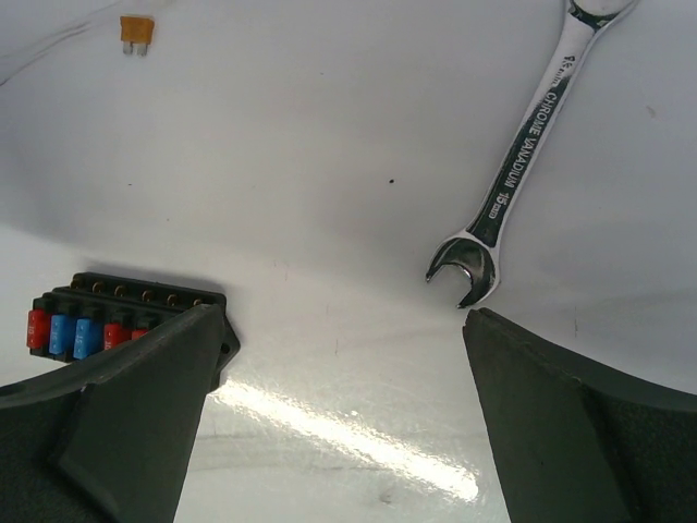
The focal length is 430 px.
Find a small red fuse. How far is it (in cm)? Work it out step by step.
Location: (39, 318)
Edges: (37, 349), (40, 310)
Apparent size = √((40 - 37)² + (349 - 310)²) = 39 px
True size ≈ 2.1 cm
Depth = focal length · true size / apparent size = 430 · 2.1 / 39 = 23.2 cm
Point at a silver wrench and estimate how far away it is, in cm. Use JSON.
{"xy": [471, 250], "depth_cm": 19.1}
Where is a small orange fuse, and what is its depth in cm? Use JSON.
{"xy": [136, 27], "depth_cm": 23.1}
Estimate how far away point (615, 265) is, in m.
0.179
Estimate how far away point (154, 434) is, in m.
0.098
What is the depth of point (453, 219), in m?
0.195
